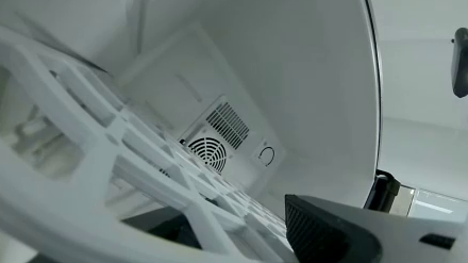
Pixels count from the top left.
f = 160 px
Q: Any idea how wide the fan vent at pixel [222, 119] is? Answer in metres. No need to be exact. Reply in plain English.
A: It measures about 0.04 m.
